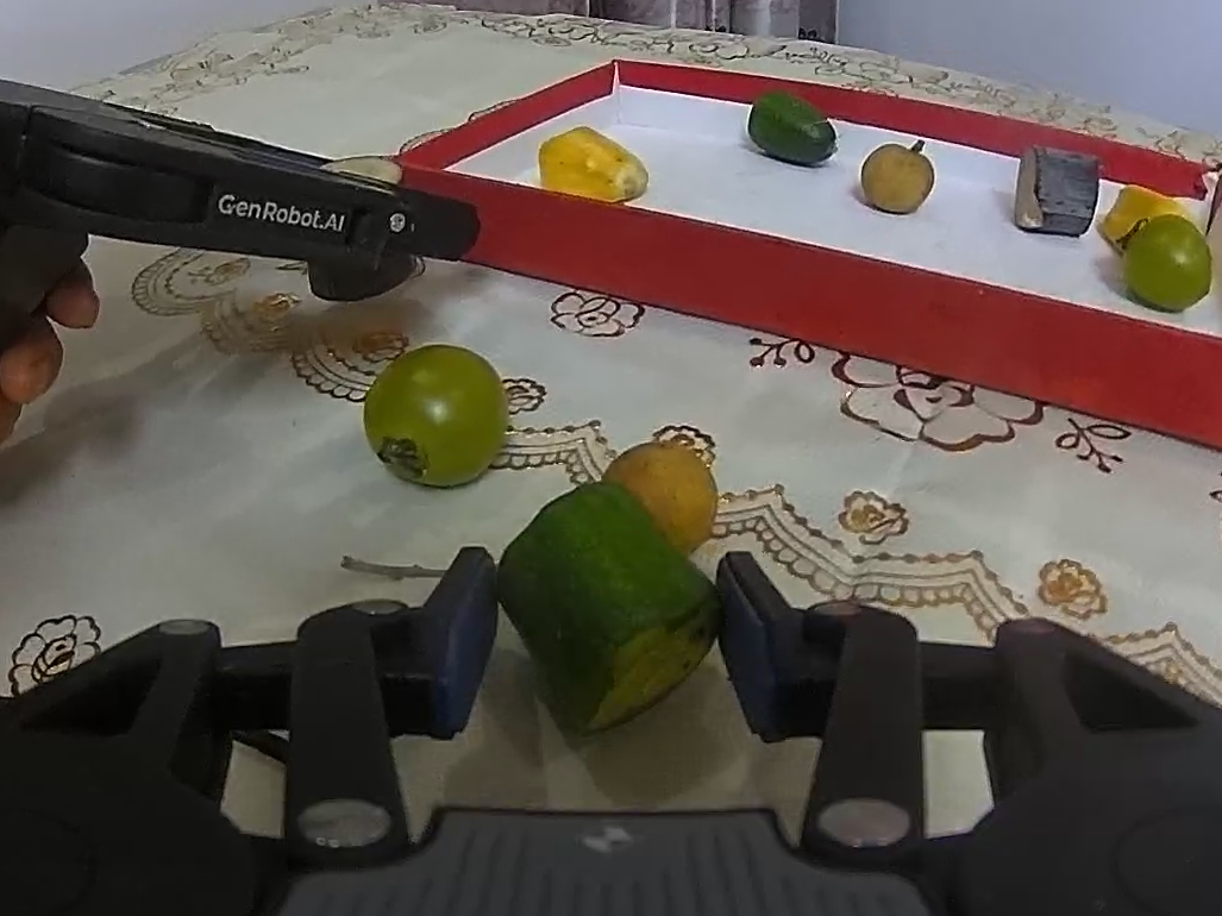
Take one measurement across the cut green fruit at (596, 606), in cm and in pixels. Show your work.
True span ≈ 2.8 cm
Endpoints: (532, 657), (674, 547)
Span in pixels = √((674 - 532)² + (657 - 547)²) = 180 px
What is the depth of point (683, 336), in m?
0.280
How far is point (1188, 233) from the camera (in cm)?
27.2
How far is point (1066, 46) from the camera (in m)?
1.044
